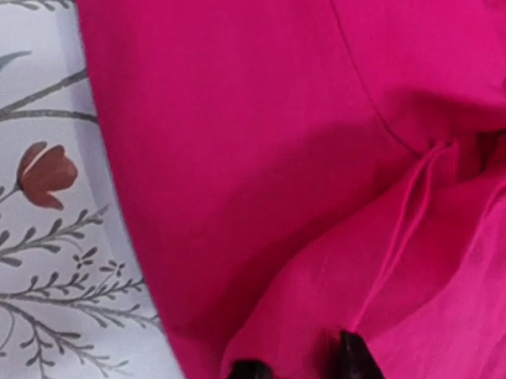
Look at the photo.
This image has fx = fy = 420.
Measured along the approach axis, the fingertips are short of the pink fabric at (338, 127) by 5.8 centimeters.
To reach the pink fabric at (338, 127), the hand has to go right.
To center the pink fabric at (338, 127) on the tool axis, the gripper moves 1.0 centimeters right and 3.3 centimeters up.
